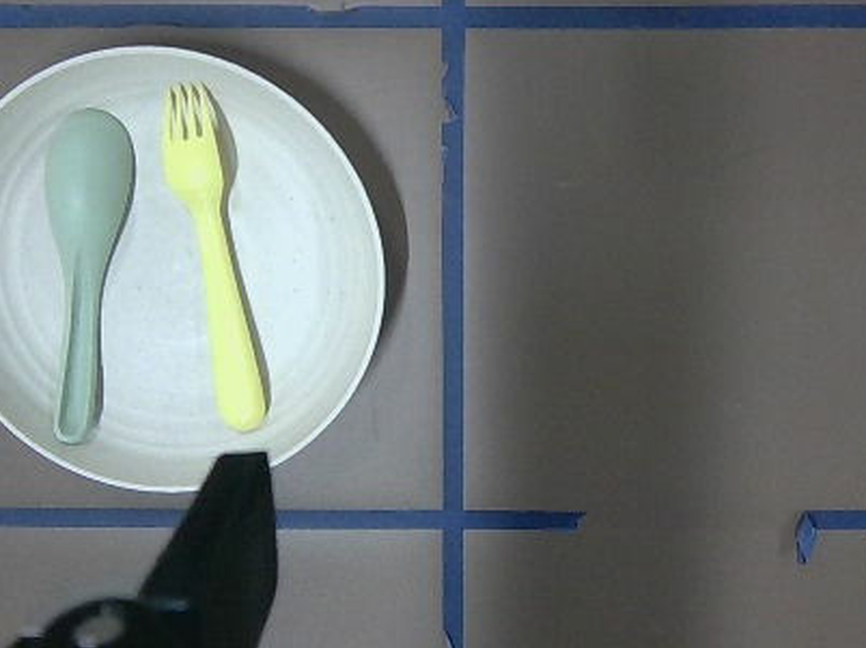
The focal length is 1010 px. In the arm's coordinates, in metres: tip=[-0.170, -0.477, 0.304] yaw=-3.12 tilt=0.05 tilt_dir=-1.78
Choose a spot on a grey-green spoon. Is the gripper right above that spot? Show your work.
Grey-green spoon: pixel (80, 257)
Where the gripper would land: (533, 216)
Gap right in the picture: about -0.201 m
Gap up in the picture: about -0.015 m
Picture right, in the arm's axes = (cos(yaw), sin(yaw)) = (cos(-3.12), sin(-3.12)) = (-1.000, -0.022)
Picture up, in the arm's axes = (-sin(yaw), cos(yaw)) = (0.022, -1.000)
Move = gap right * picture right + gap up * picture up = -0.201 * (-1.000, -0.022) + (-0.015) * (0.022, -1.000) = (0.201, 0.019) m
Goal = tip + move = (-0.170, -0.477) + (0.201, 0.019) = (0.031, -0.458) m
Length of the move = sqrt(0.201^2 + 0.019^2) = 0.202 m
Lined up (within 0.02 m)? 0.202 >= 0.02, so no
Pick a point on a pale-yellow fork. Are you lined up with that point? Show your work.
Pale-yellow fork: pixel (214, 257)
Where the gripper would land: (533, 216)
Gap right in the picture: about -0.142 m
Gap up in the picture: about -0.015 m
Picture right, in the arm's axes = (cos(yaw), sin(yaw)) = (cos(-3.12), sin(-3.12)) = (-1.000, -0.022)
Picture up, in the arm's axes = (-sin(yaw), cos(yaw)) = (0.022, -1.000)
Move = gap right * picture right + gap up * picture up = -0.142 * (-1.000, -0.022) + (-0.015) * (0.022, -1.000) = (0.142, 0.018) m
Goal = tip + move = (-0.170, -0.477) + (0.142, 0.018) = (-0.028, -0.459) m
Length of the move = sqrt(0.142^2 + 0.018^2) = 0.143 m
Lined up (within 0.02 m)? 0.143 >= 0.02, so no
